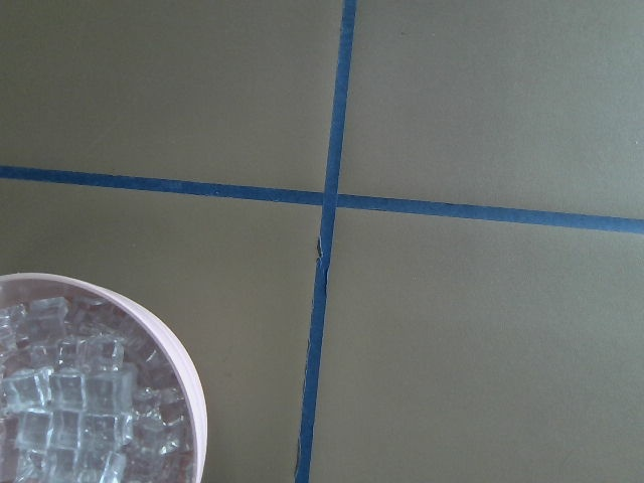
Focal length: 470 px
From where this photo was taken, how far away is point 538,261?
=> 34.4 centimetres
From where this photo was taken, how far away is point 600,323?
=> 33.9 centimetres
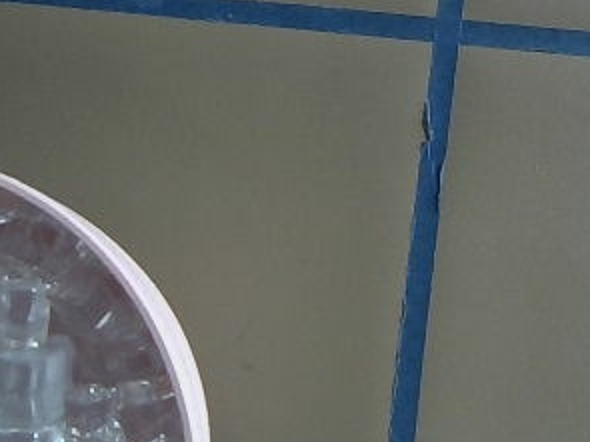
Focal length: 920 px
From where this photo was taken, how far away is point 289,281?
=> 37.2 centimetres
From where this photo was taken, how far away is point 73,101?
=> 38.8 centimetres
